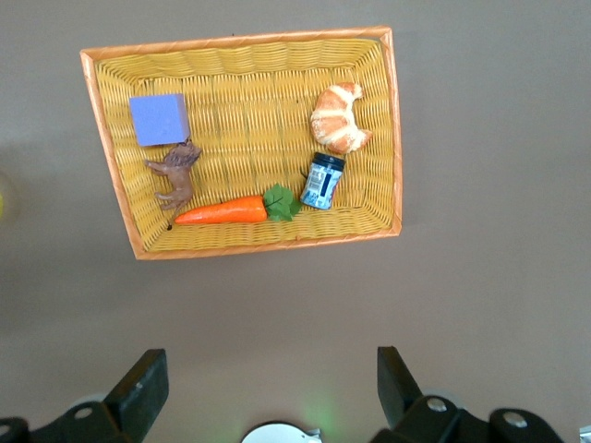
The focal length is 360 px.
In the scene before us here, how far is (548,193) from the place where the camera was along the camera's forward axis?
0.59 metres

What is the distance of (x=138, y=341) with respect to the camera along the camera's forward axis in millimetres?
615

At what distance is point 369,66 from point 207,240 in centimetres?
33.6

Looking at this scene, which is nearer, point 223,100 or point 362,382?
point 223,100

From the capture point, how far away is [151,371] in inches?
5.23

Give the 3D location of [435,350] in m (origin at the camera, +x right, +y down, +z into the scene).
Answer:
(0.257, 0.238, 0.662)

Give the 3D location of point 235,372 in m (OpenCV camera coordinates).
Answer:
(-0.112, 0.272, 0.646)

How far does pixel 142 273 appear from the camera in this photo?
22.95 inches

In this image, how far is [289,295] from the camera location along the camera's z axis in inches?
24.06

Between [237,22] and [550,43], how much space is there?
1.513 feet

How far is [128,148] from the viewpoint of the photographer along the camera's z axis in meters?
0.49

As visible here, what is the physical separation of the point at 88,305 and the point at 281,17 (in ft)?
1.78

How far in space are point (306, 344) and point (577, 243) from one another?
511 millimetres

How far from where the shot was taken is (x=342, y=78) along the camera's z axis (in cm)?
51.5

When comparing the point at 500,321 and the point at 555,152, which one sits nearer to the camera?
the point at 555,152

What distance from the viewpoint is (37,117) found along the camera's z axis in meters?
0.51

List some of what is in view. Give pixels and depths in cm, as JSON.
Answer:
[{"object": "yellow basket", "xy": [112, 164], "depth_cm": 46.4}]

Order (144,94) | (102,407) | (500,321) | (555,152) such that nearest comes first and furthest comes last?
(102,407), (144,94), (555,152), (500,321)
